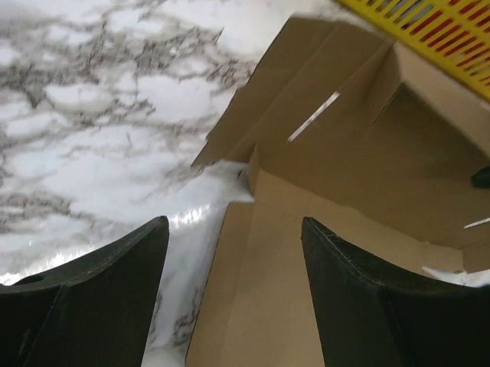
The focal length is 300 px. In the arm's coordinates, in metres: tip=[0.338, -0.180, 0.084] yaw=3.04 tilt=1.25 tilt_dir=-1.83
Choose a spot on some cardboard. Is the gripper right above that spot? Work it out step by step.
Cardboard: pixel (360, 139)
Going straight down, the gripper lands at: (197, 244)
Error right in the picture ~ 0.088 m
Error up in the picture ~ 0.065 m
Picture right, in the arm's axes = (cos(yaw), sin(yaw)) = (cos(3.04), sin(3.04)) = (-0.995, 0.101)
Picture up, in the arm's axes = (-sin(yaw), cos(yaw)) = (-0.101, -0.995)
Move = error right * picture right + error up * picture up = 0.088 * (-0.995, 0.101) + 0.065 * (-0.101, -0.995) = (-0.094, -0.056) m
New position = tip + move = (0.338, -0.180) + (-0.094, -0.056) = (0.244, -0.236) m
Distance to move = sqrt((-0.094)**2 + (-0.056)**2) = 0.109 m
Lined up (within 0.02 m)? 0.109 >= 0.02, so no
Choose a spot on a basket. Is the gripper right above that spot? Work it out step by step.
Basket: pixel (448, 30)
Going straight down, the gripper lands at: (197, 244)
Error right in the picture ~ 0.277 m
Error up in the picture ~ 0.261 m
Picture right, in the arm's axes = (cos(yaw), sin(yaw)) = (cos(3.04), sin(3.04)) = (-0.995, 0.101)
Picture up, in the arm's axes = (-sin(yaw), cos(yaw)) = (-0.101, -0.995)
Move = error right * picture right + error up * picture up = 0.277 * (-0.995, 0.101) + 0.261 * (-0.101, -0.995) = (-0.302, -0.232) m
New position = tip + move = (0.338, -0.180) + (-0.302, -0.232) = (0.036, -0.412) m
Distance to move = sqrt((-0.302)**2 + (-0.232)**2) = 0.381 m
Lined up (within 0.02 m)? 0.381 >= 0.02, so no
